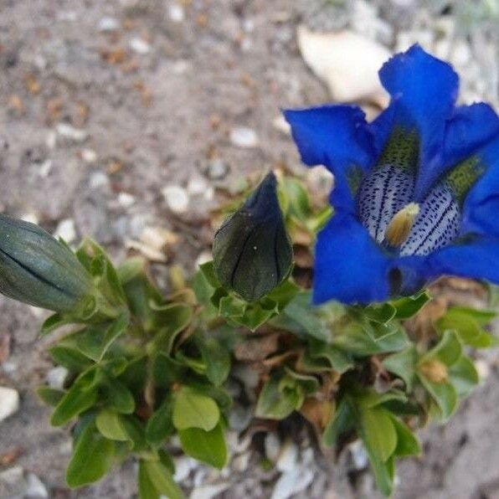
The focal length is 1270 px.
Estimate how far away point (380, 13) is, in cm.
43.7
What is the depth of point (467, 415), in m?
0.384
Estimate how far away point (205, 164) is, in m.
0.385
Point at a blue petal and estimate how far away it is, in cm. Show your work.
Position in the image: (418, 105)
Edge pixels: (414, 45), (423, 194)
Size in the image = √((423 − 414)² + (194 − 45)²) = 149 px
True size ≈ 3.3 cm
Distance from the camera = focal length × true size / size in the image = 1270 × 3.3 / 149 = 28.1 cm
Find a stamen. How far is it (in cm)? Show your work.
Position in the image: (401, 224)
Edge pixels: (389, 244), (415, 203)
Size in the image = √((415 − 389)² + (244 − 203)²) = 49 px
True size ≈ 1.1 cm
Distance from the camera = focal length × true size / size in the image = 1270 × 1.1 / 49 = 28.5 cm
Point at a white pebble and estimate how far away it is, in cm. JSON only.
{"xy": [71, 133], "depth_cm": 37.8}
